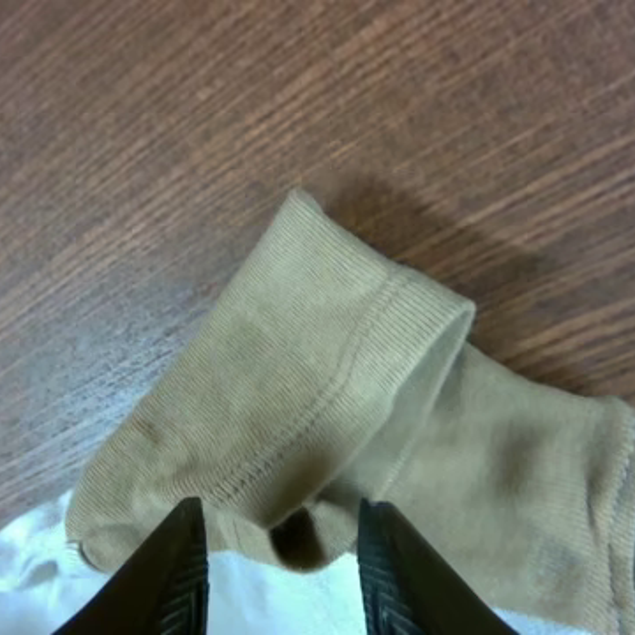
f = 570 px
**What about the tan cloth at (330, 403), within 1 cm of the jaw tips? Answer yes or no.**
no

